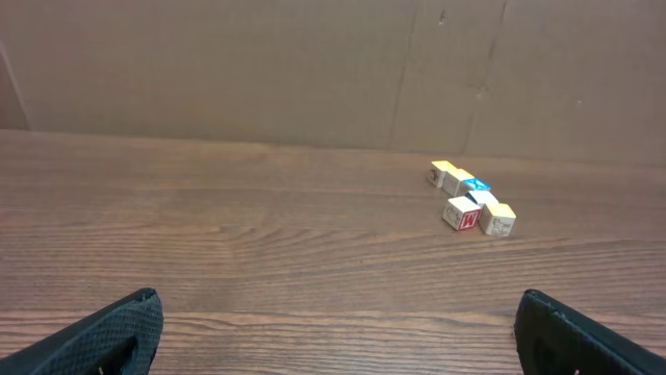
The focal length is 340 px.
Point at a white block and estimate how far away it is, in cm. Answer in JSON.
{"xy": [497, 217], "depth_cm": 41.2}
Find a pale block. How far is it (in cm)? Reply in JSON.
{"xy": [461, 214], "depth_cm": 41.8}
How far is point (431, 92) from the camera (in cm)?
59.2
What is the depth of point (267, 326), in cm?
28.3
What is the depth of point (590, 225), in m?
0.46
